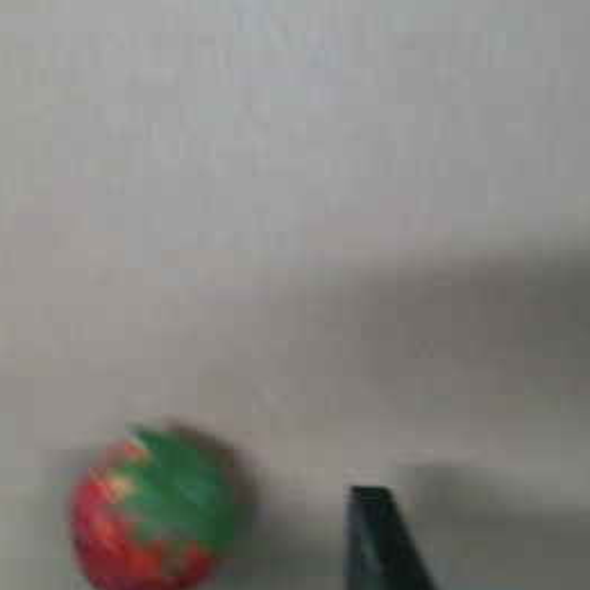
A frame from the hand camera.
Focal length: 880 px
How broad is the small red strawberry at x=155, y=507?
about 3.5 centimetres
